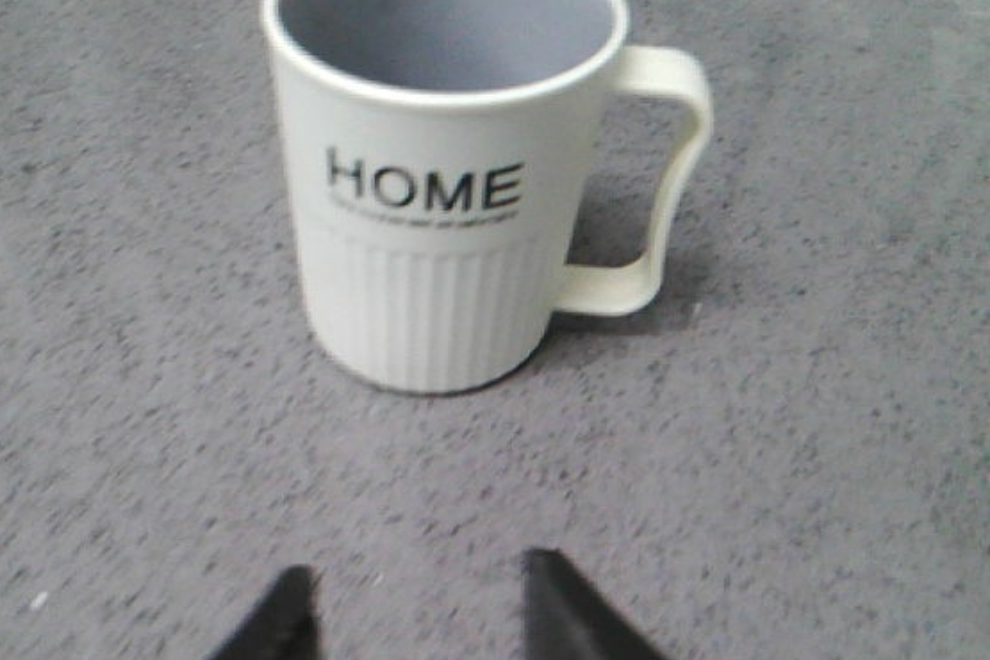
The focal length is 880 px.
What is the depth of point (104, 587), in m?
0.209
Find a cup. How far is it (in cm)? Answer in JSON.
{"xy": [441, 102], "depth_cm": 17.4}
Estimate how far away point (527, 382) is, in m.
0.255
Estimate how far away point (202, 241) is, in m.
0.290
